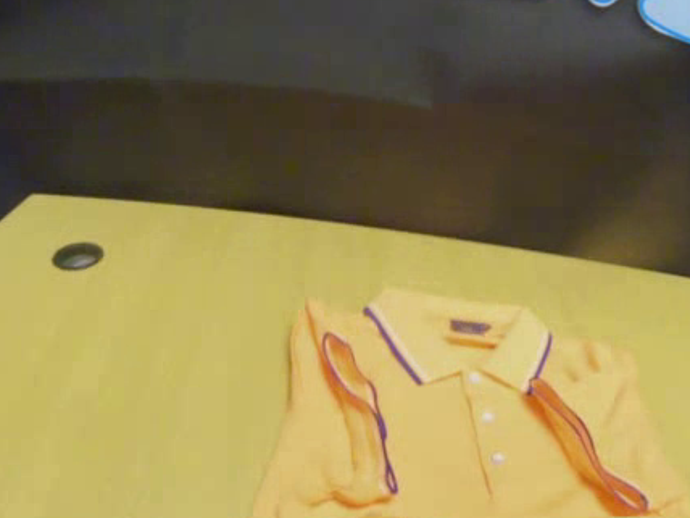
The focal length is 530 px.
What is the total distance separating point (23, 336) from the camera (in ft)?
1.256

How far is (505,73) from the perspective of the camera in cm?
51.4

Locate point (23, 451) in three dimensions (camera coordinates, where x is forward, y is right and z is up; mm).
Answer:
(281, -225, -141)

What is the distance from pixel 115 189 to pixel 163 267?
0.203 metres

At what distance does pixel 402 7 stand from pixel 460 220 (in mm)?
301

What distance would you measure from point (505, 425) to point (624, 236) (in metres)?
0.408

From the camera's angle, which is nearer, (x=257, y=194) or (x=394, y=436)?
(x=394, y=436)

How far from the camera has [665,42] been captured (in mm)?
460

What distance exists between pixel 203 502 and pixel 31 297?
29.6cm

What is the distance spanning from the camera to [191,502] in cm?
27.6

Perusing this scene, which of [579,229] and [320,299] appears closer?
[320,299]

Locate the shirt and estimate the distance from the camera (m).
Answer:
(479, 442), 0.348 m

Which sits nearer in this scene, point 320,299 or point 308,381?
point 308,381

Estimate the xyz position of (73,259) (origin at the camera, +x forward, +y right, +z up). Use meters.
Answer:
(0.499, -0.291, 0.006)

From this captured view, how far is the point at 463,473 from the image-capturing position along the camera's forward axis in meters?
0.323

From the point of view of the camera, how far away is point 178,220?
0.604 metres

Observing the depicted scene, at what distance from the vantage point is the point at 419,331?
45.0 cm

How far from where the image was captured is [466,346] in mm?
440
